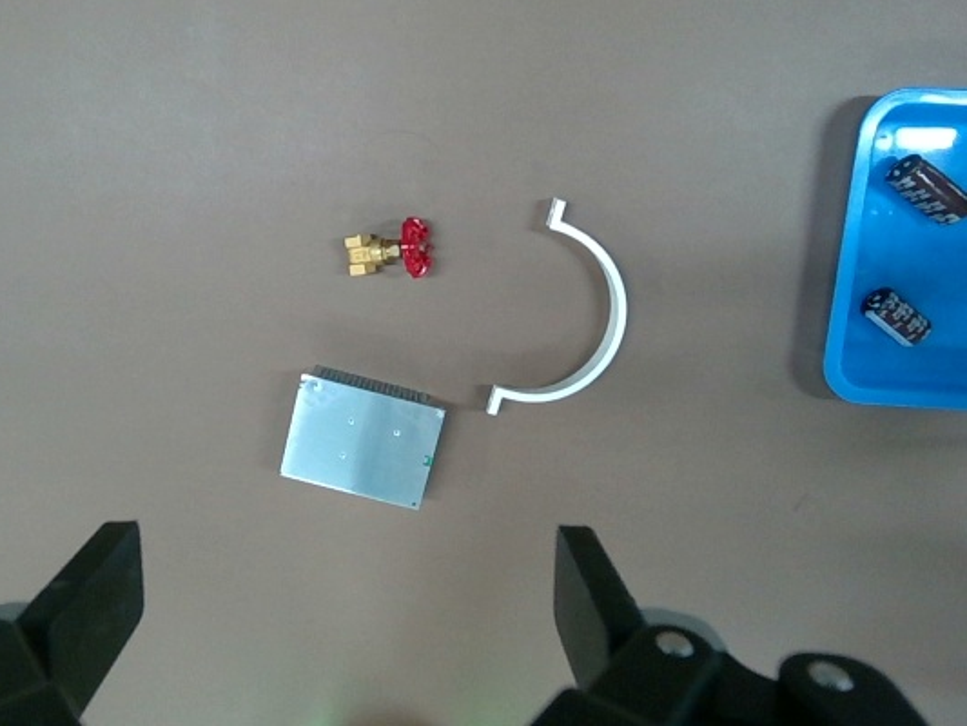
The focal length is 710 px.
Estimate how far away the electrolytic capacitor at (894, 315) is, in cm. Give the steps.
Actual size ≈ 5.7 cm
Opposite edges: (869, 294), (923, 340)
Apparent size = √((923 - 869)² + (340 - 294)²) = 71 px
Depth = focal length × actual size / apparent size = 710 × 5.7 / 71 = 57.0 cm
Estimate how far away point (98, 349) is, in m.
0.665
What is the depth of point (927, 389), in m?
0.608
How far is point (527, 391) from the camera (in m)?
0.630
